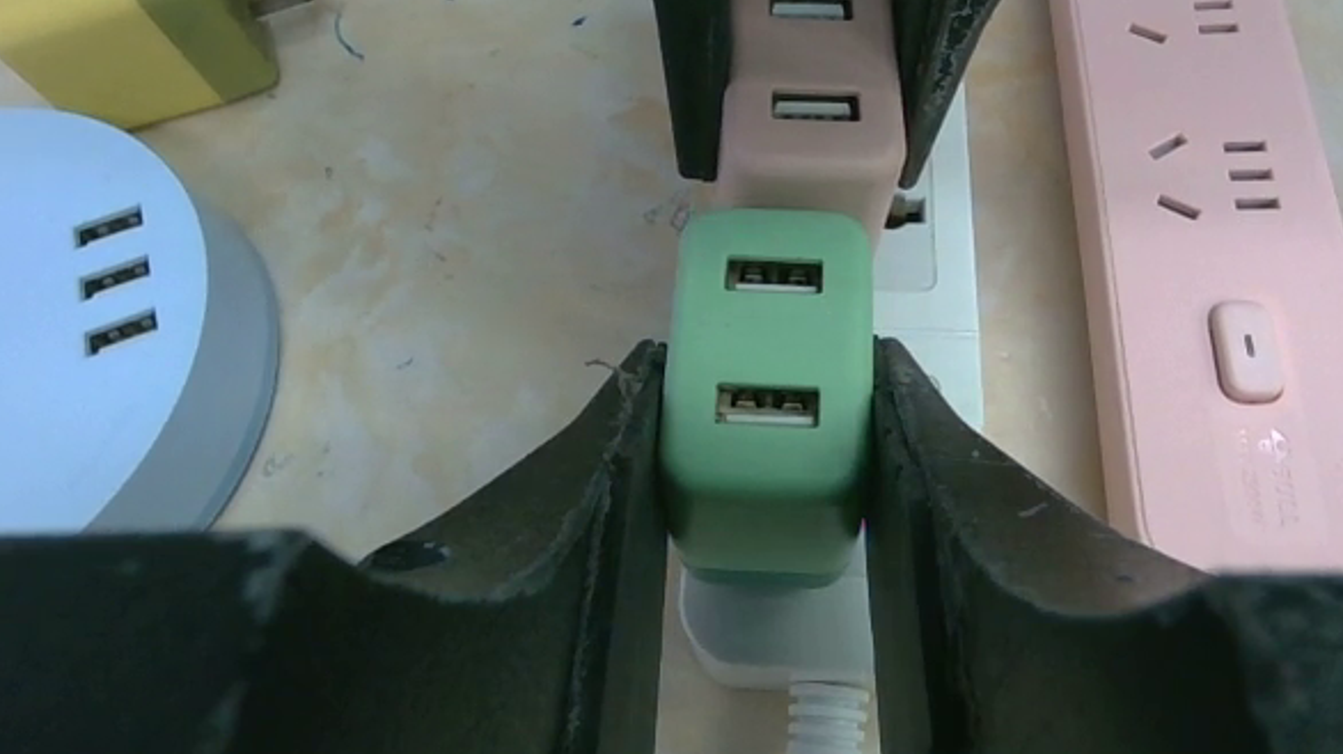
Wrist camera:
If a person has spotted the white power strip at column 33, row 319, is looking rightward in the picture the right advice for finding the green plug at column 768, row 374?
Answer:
yes
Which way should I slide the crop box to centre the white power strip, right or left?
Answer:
left
